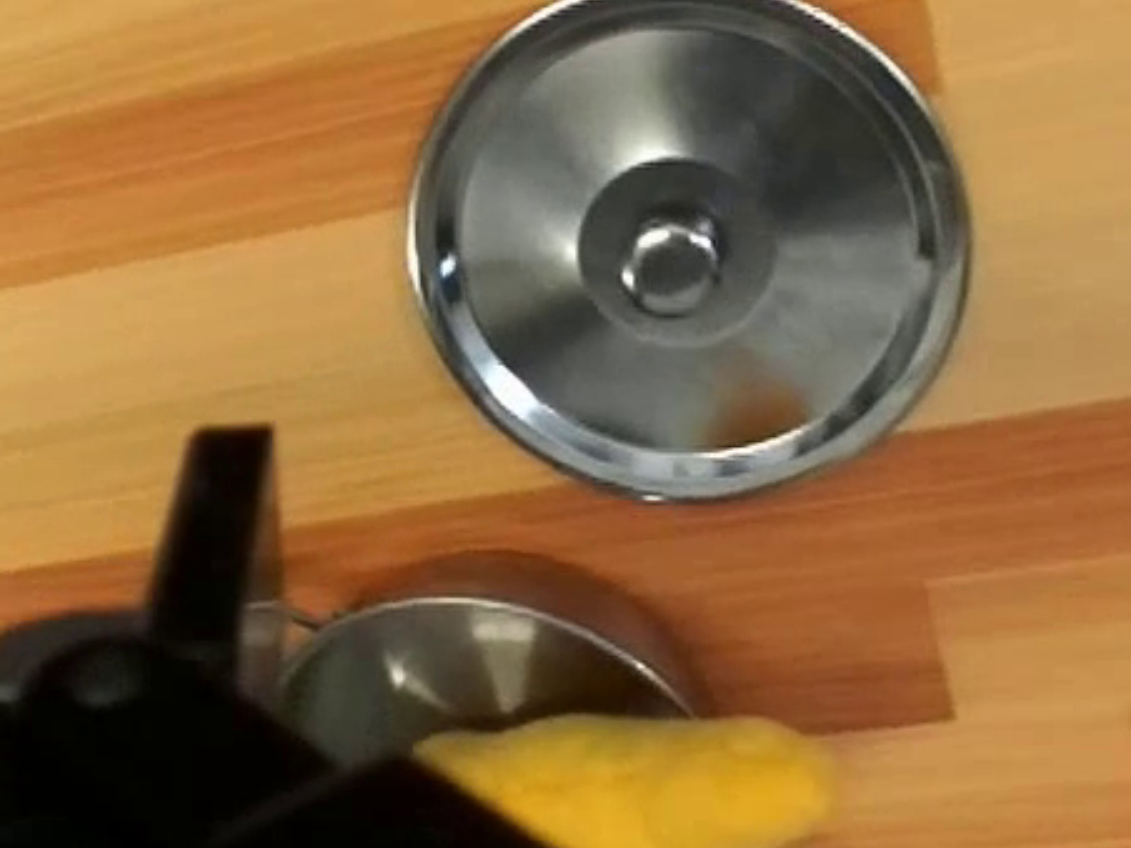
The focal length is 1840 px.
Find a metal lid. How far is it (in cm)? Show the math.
Location: (689, 238)
Edge pixels: (411, 237), (967, 237)
Apparent size = 967 − 411 = 556 px
Physical size ≈ 9.7 cm
Depth = focal length × physical size / apparent size = 1840 × 9.7 / 556 = 32.1 cm
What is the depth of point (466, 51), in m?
0.322
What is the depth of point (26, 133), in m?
0.347
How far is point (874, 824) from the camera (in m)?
0.353
